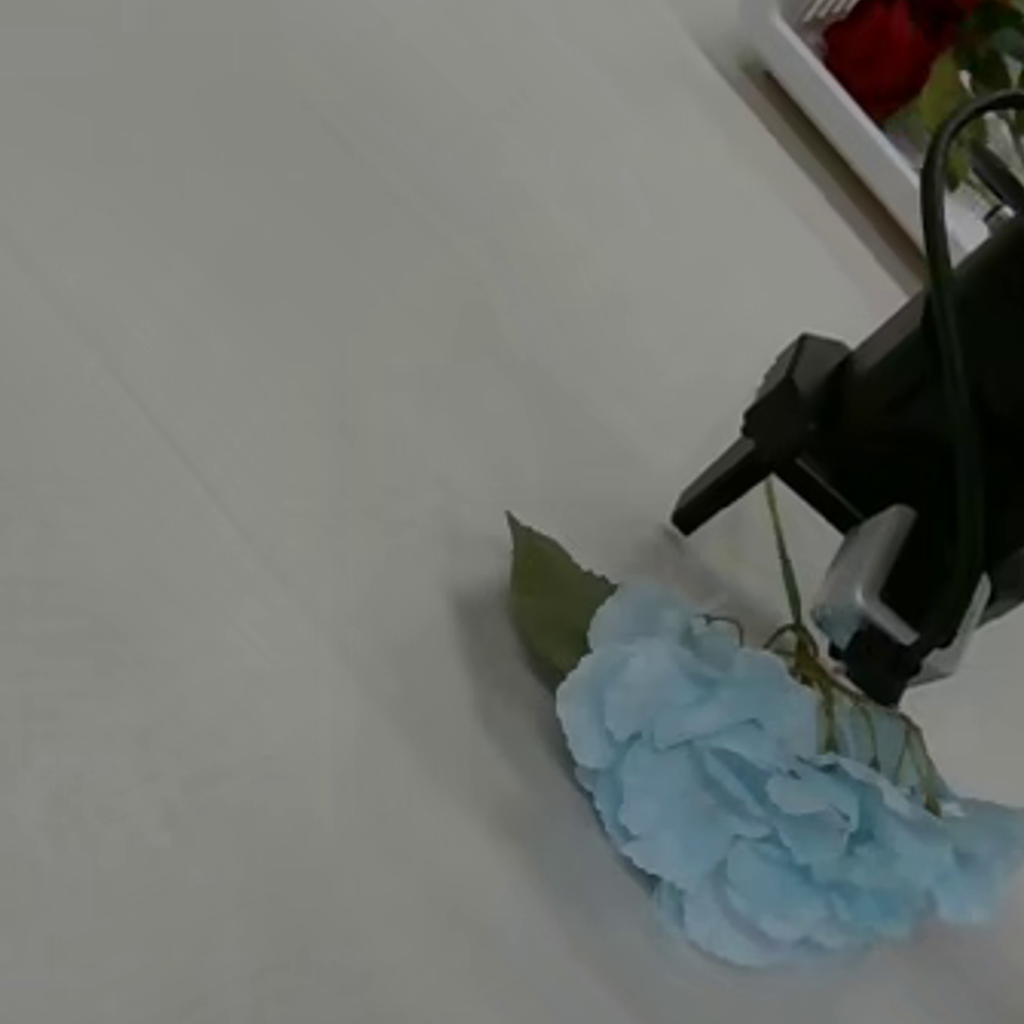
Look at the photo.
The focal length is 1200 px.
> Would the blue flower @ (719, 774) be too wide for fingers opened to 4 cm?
yes
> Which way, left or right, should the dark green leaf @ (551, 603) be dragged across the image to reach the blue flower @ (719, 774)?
right
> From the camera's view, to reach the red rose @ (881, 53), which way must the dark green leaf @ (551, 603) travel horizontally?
right
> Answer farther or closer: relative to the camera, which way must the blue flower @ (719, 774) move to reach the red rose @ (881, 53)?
farther
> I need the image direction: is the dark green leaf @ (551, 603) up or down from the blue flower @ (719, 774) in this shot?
up
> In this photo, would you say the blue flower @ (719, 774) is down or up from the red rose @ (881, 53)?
down
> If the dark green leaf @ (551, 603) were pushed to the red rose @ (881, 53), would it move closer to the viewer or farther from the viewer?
farther
